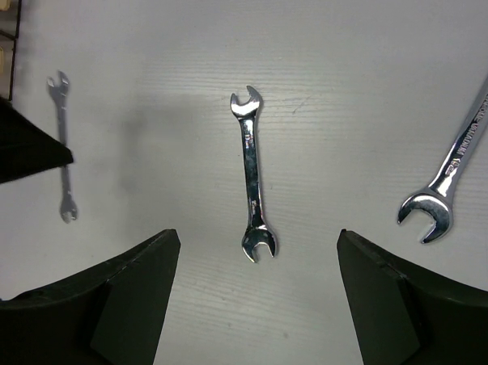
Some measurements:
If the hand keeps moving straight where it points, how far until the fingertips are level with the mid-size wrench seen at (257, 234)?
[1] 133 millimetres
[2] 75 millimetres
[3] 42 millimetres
[2] 75 millimetres

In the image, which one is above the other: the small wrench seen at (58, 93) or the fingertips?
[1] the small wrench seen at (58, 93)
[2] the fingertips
[1] the small wrench seen at (58, 93)

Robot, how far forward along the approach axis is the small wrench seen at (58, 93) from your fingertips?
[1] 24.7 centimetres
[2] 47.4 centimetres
[1] 24.7 centimetres

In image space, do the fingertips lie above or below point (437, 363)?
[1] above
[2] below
[1] above

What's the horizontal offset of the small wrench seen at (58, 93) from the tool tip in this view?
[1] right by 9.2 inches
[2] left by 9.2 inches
[2] left by 9.2 inches

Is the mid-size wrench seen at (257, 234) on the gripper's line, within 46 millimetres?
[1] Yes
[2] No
[2] No

